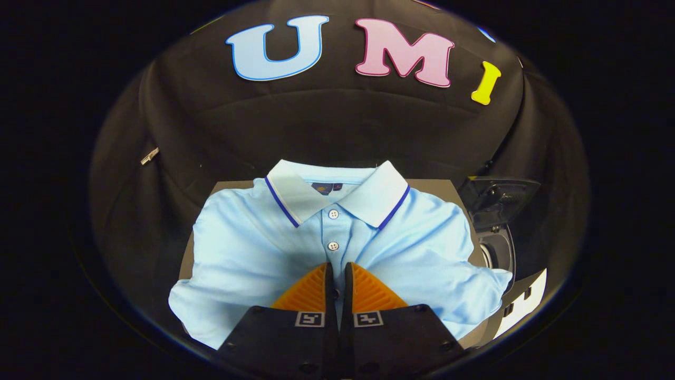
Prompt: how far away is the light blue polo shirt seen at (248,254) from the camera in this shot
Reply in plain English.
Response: It's 14.4 cm away.

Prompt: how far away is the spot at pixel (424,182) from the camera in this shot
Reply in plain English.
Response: It's 24.5 cm away.

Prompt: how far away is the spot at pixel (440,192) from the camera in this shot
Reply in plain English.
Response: It's 22.7 cm away.

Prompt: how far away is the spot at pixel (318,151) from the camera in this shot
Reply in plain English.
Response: It's 67.0 cm away.

